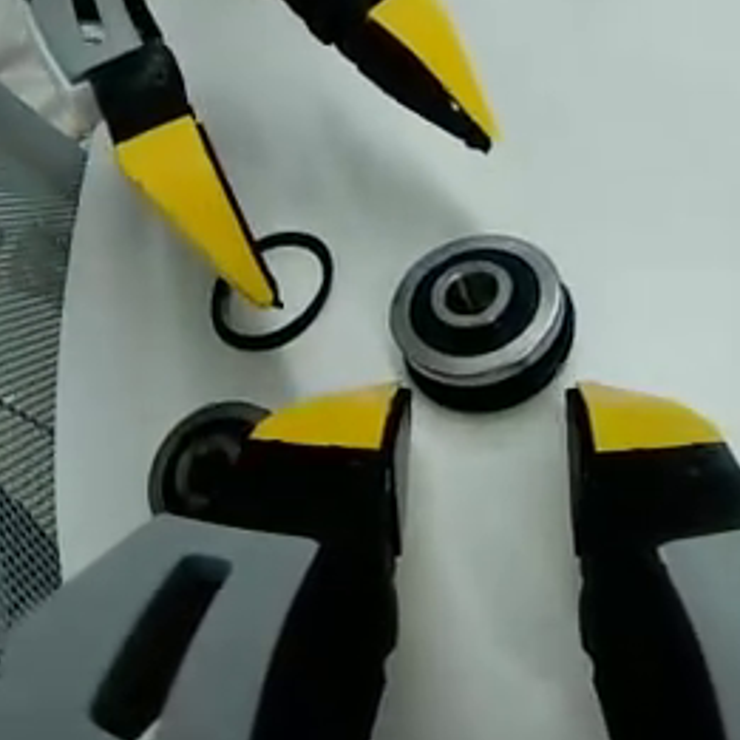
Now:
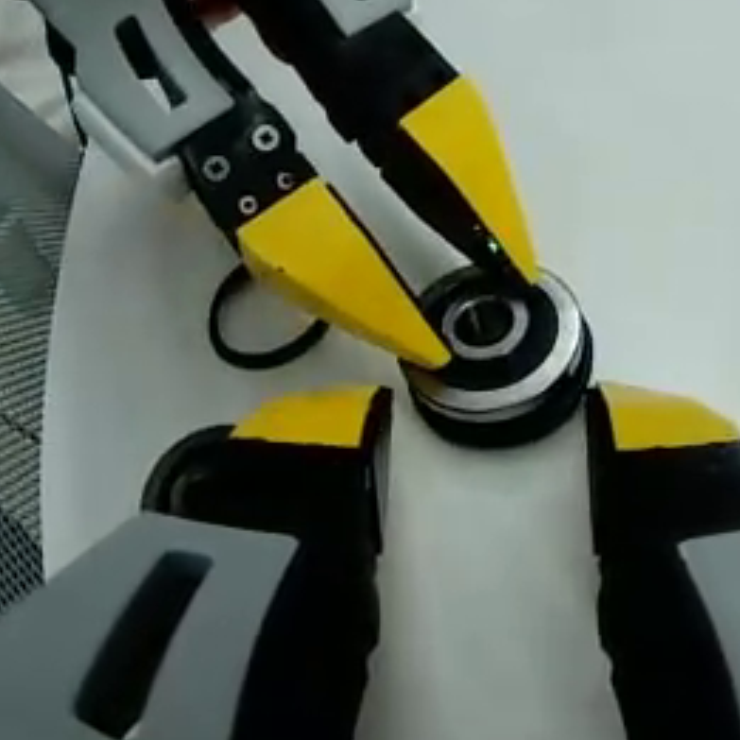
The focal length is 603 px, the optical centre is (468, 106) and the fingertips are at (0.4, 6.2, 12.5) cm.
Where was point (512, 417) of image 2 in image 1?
[495, 382]
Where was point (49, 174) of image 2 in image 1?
[55, 172]
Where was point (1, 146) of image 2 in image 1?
[7, 147]
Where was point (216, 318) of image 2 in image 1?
[219, 302]
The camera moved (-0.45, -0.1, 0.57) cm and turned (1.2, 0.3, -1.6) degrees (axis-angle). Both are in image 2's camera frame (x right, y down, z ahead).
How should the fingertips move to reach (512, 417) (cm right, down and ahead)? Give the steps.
Match in image 1: (495, 382)
Lens distortion: too large to triangulate
Estimated depth ≈ 11.2 cm
Right of the camera ≈ 0.9 cm
Down from the camera ≈ 6.4 cm
From the fingertips = (right, down, depth) - fingertips = (0.9, 6.4, 11.2) - (0.4, 6.2, 12.5) = (0.5, 0.2, -1.3) cm
Between the fingers? yes
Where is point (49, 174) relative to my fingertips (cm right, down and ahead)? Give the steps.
Match in image 1: (55, 172)
Lens distortion: too large to triangulate
Estimated depth ≈ 25.7 cm
Right of the camera ≈ -21.8 cm
Down from the camera ≈ 3.5 cm
From the fingertips = (right, down, depth) - fingertips = (-21.8, 3.5, 25.7) - (0.4, 6.2, 12.5) = (-22.2, -2.7, 13.2) cm
Between the fingers? no
